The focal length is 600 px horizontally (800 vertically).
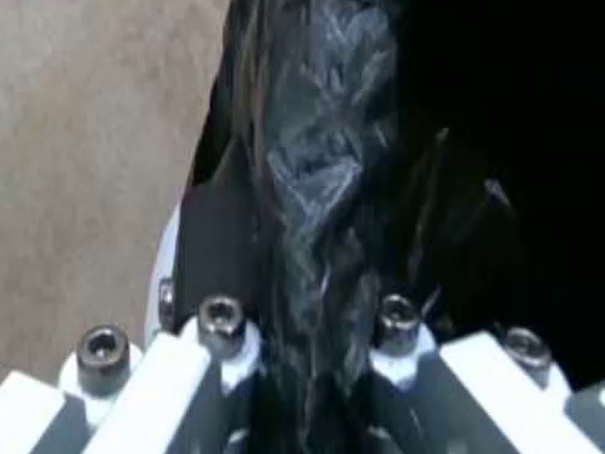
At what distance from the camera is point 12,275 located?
0.467 metres

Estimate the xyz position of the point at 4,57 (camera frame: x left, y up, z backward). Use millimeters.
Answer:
(292, 124, -544)

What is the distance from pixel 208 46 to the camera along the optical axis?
1.967 ft

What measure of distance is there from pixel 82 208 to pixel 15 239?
5.9 centimetres

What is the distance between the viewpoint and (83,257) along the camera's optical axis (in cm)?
48.8

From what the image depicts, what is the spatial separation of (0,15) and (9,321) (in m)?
0.255

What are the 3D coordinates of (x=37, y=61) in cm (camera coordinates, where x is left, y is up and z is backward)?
(26.0, 12.2, -55.0)

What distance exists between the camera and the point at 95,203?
20.03 inches

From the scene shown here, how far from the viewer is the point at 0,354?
1.450ft

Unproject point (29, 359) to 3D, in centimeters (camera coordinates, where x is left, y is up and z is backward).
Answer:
(21.3, -7.9, -44.6)

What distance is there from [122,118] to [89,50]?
2.86 inches

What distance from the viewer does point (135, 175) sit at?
529 mm

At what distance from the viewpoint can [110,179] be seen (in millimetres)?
520

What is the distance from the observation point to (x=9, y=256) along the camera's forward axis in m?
0.472

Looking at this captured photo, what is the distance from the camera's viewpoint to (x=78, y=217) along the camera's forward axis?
50.0cm
